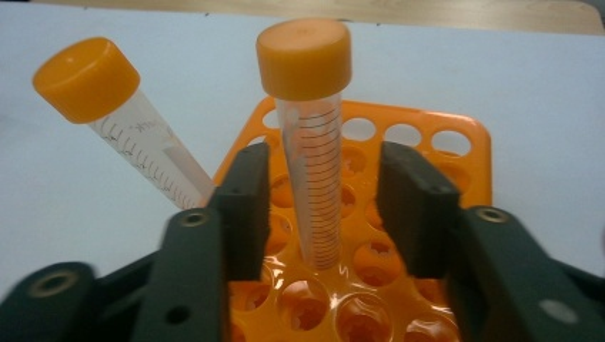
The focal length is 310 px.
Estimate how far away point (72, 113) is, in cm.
7.3
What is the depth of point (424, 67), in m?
0.256
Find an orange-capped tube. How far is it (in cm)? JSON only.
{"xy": [303, 46], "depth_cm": 6.3}
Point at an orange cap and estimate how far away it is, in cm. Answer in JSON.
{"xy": [87, 80], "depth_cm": 7.0}
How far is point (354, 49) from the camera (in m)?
0.285
